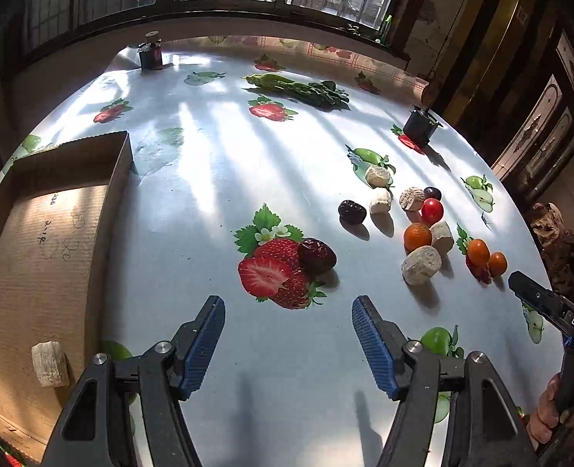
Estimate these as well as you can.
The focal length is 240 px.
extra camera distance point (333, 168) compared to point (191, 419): 16.0 cm
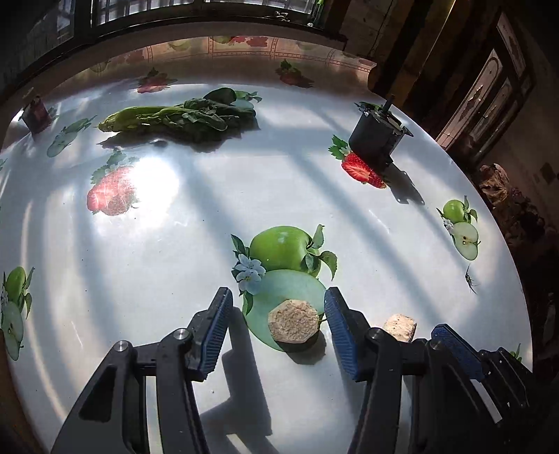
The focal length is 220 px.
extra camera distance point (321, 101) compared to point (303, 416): 21.2 cm
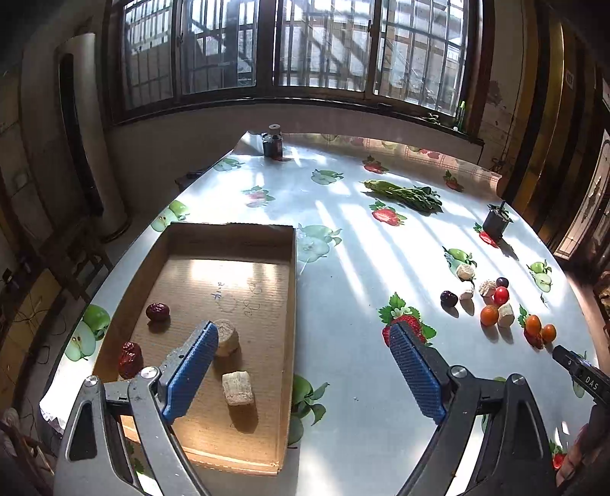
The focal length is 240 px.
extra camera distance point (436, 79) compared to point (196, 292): 64.3 cm
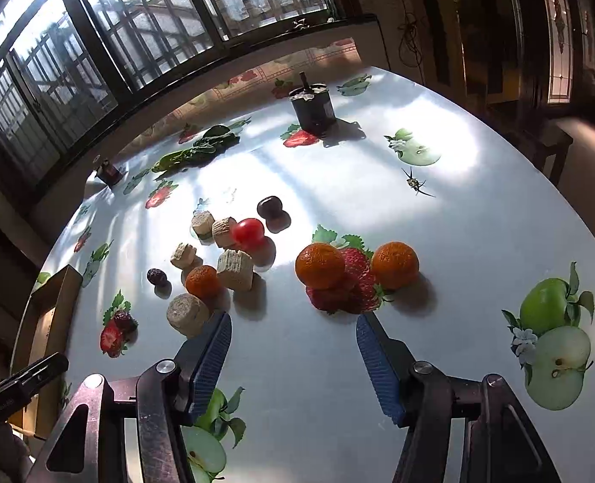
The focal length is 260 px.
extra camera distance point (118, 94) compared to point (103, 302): 77.2 cm
